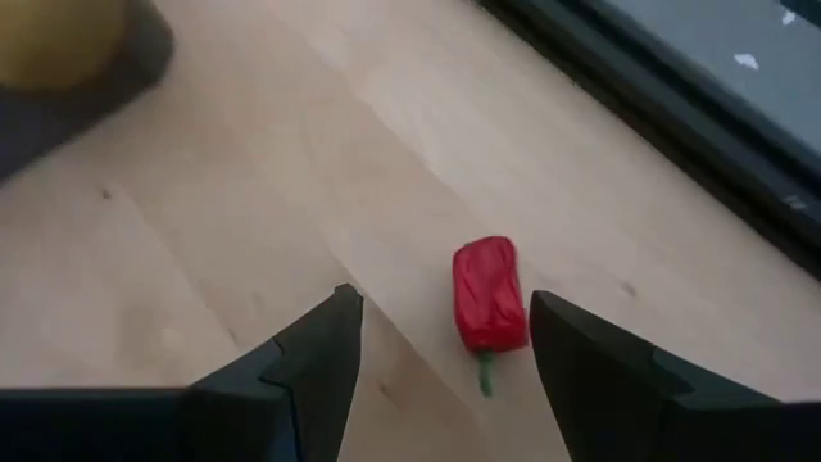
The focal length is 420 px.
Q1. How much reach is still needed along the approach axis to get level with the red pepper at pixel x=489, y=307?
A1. Along the tool axis, the red pepper at pixel x=489, y=307 sits beyond the tool tip by 0.5 in.

